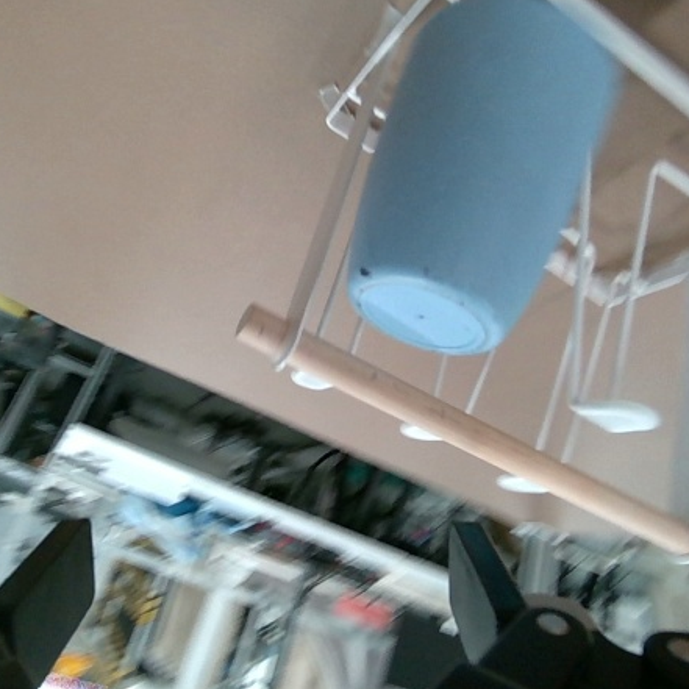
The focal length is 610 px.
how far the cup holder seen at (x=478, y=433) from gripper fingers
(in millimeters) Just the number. 112
